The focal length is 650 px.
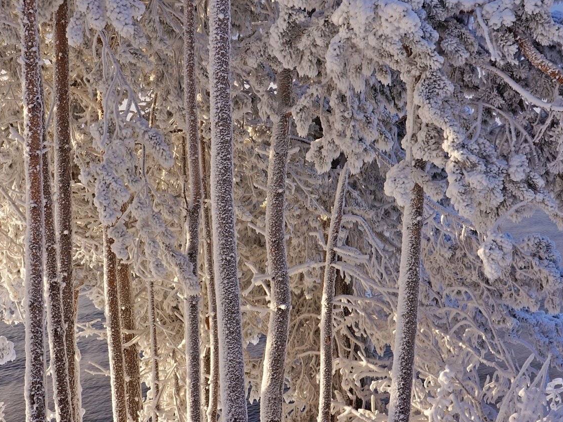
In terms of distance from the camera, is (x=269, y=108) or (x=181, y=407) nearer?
(x=269, y=108)

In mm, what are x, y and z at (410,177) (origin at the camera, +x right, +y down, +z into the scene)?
(1458, -382, 7252)

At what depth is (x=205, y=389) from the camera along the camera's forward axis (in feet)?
47.8

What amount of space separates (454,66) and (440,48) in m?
0.57

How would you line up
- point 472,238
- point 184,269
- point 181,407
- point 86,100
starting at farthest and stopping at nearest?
point 181,407
point 86,100
point 472,238
point 184,269

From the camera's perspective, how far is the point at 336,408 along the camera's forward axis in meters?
13.2

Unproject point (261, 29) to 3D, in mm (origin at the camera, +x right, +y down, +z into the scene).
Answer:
(-289, -2688, 9647)

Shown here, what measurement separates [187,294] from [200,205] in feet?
4.86

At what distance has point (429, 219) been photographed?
32.7 feet

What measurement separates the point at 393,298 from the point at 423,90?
539cm

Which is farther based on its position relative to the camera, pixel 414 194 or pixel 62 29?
pixel 62 29

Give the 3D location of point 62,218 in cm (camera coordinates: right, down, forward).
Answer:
(-344, 12, 1037)

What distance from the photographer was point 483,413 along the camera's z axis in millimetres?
11136

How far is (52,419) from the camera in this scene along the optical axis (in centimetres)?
1010

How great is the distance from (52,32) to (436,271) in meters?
7.99

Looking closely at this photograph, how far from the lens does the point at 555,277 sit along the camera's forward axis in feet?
31.0

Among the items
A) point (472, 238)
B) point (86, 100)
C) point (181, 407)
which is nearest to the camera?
point (472, 238)

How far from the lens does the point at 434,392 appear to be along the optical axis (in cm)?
1067

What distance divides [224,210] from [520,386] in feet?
13.7

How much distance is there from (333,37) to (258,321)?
26.7 ft

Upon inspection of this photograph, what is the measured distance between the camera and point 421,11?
6.42 m

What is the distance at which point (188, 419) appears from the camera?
33.3 ft
